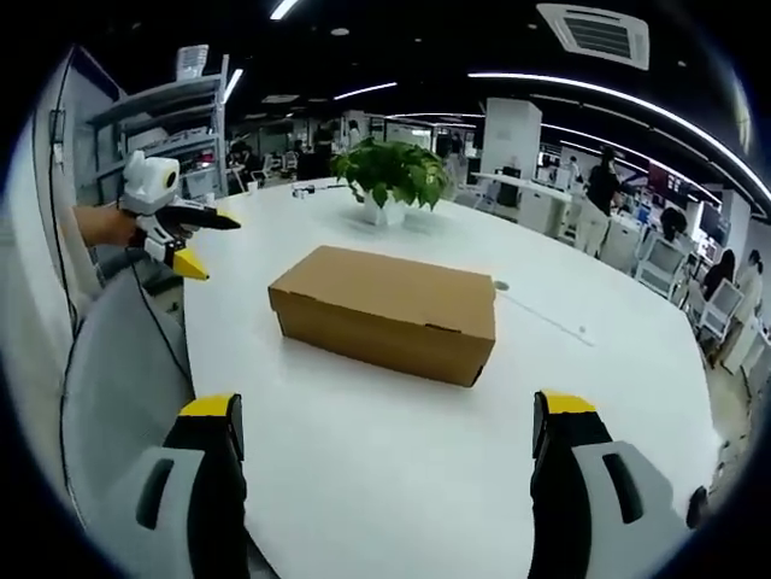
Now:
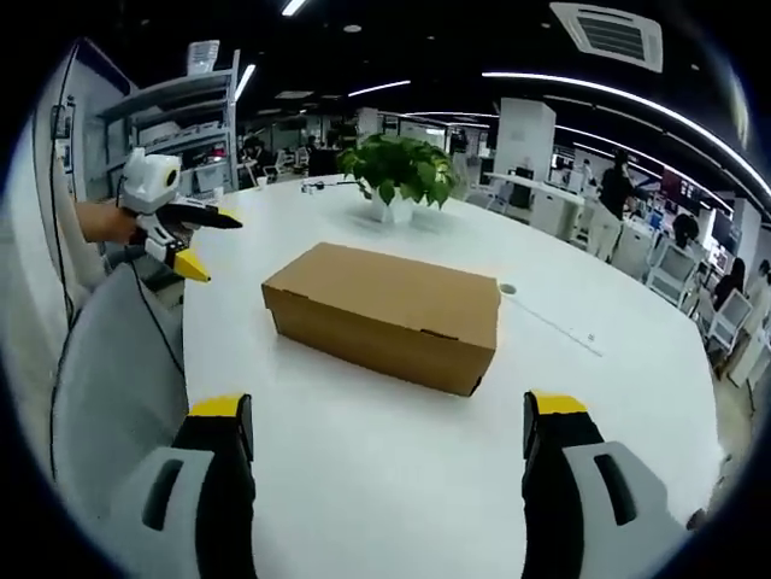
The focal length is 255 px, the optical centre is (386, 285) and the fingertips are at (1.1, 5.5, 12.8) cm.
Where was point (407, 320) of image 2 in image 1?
[410, 316]
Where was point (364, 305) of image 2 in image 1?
[368, 304]
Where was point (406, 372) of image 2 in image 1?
[410, 365]
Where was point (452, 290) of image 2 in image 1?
[450, 287]
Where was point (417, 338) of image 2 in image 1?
[421, 332]
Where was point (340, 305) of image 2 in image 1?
[346, 305]
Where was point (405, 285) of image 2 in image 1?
[406, 284]
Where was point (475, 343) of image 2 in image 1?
[477, 335]
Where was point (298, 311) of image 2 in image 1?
[304, 312]
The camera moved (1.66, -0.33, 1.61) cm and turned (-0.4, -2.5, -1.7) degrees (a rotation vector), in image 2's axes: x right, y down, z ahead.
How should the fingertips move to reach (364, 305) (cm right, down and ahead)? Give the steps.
In image 1: (368, 304)
Lens distortion: small
Corrected for the turn = (368, 304) rotated by (0.4, 2.5, 1.7) degrees = (379, 302)
Disparity in x = 379 - 364 = 15 px
Pixels from centre = 379 - 386 = -7 px
Depth = (focal length * move right - pixels from centre * move ahead) / disparity = (255 * 1.66 - (-7) * 1.61) / 15 = (423.3 - (-11.27)) / 15 = 434.57 / 15 = 29.0 cm
Right of the camera = (x - centre x) * depth / focal length = (364 - 386) * 29.0 / 255 = -2.5 cm
Down from the camera = (y - centre y) * depth / focal length = (305 - 285) * 29.0 / 255 = 2.3 cm
Offset = (right, down, depth) - fingertips = (-2.5, 2.3, 29.0) - (1.1, 5.5, 12.8) = (-3.6, -3.2, 16.2) cm
Between the fingers? no
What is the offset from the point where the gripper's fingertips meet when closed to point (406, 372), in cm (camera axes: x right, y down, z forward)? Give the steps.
In image 1: (410, 365)
Lens distortion: small
Corrected for the turn = (410, 365) rotated by (0.4, 2.5, 1.7) degrees = (419, 364)
Disparity in x = 419 - 406 = 13 px
Pixels from centre = 419 - 386 = 33 px
Depth = (focal length * move right - pixels from centre * move ahead) / disparity = (255 * 1.66 - 33 * 1.61) / 13 = (423.3 - 53.13) / 13 = 370.17 / 13 = 28.5 cm
Right of the camera: about 2.3 cm
Down from the camera: about 10.1 cm
Offset = (right, down, depth) - fingertips = (2.3, 10.1, 28.5) - (1.1, 5.5, 12.8) = (1.2, 4.6, 15.7) cm
Between the fingers? no
